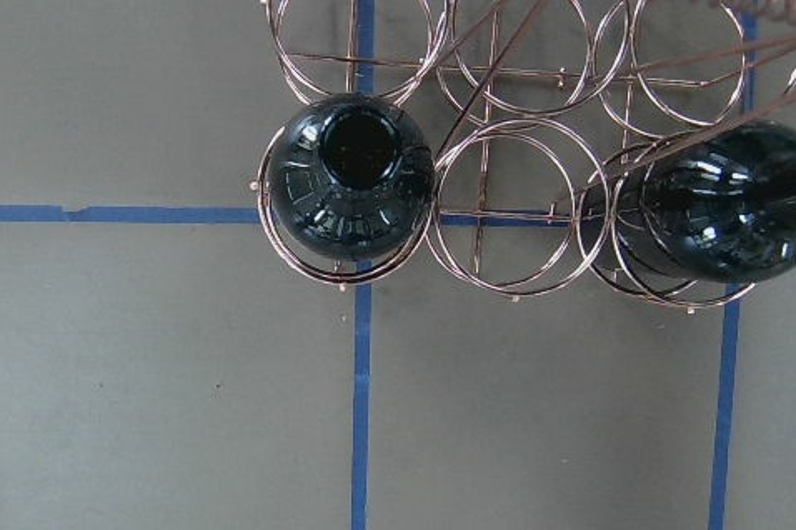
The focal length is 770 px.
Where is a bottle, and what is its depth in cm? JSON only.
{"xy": [368, 192], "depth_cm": 26.3}
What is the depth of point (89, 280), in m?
0.488
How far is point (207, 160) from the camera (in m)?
0.481
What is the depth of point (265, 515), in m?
0.508
